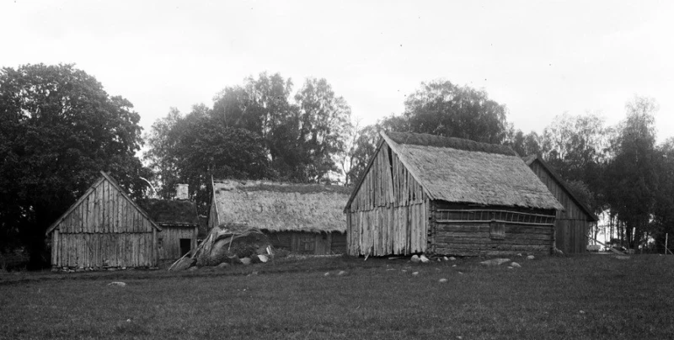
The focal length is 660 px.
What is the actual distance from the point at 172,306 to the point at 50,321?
3159 millimetres

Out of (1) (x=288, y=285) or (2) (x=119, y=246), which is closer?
(1) (x=288, y=285)

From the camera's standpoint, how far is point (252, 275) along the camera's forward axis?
2714cm

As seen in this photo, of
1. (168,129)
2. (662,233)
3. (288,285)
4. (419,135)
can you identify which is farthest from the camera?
(168,129)

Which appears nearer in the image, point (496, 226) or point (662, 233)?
point (496, 226)

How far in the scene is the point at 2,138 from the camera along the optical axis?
4075 centimetres

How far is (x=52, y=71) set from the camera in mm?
43781

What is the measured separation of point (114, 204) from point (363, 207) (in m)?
14.7

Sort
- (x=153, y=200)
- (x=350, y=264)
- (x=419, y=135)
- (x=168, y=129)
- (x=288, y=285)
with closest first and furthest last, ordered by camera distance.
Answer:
(x=288, y=285) < (x=350, y=264) < (x=419, y=135) < (x=153, y=200) < (x=168, y=129)

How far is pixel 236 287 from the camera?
867 inches

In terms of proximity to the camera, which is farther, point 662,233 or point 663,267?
point 662,233

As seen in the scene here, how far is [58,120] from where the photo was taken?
1695 inches

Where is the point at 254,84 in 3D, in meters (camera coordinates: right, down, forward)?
(-9.18, -9.46, 72.75)

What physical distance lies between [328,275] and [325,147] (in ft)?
159

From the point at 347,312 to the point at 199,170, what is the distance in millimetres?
48531

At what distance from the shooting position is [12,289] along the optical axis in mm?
22500

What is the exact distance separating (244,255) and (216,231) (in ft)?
9.84

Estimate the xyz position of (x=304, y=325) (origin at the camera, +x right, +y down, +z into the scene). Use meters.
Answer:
(-0.66, 3.17, 13.42)

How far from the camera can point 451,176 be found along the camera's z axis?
1300 inches

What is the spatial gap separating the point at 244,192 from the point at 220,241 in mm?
11468

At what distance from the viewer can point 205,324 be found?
13641 millimetres

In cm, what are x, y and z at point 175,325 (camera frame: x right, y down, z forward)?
(-331, 319, 1350)

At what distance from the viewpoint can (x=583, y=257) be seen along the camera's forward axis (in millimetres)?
30594
